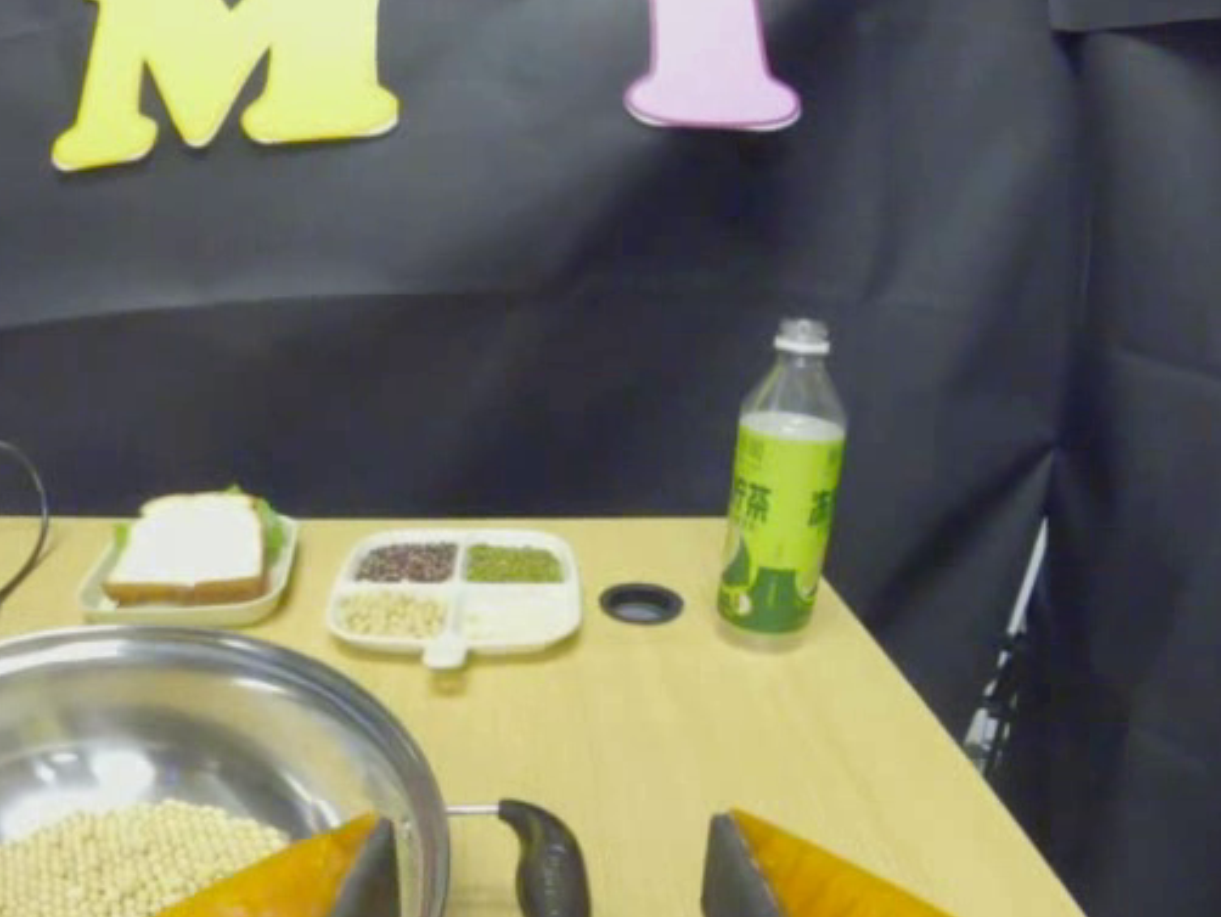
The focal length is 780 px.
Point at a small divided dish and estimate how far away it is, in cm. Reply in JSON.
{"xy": [409, 584], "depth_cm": 51.0}
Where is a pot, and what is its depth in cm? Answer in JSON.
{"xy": [108, 718], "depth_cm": 30.3}
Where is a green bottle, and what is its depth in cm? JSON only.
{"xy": [789, 414], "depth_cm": 40.3}
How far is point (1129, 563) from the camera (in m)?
0.629
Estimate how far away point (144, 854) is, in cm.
26.6
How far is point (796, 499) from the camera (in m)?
0.410
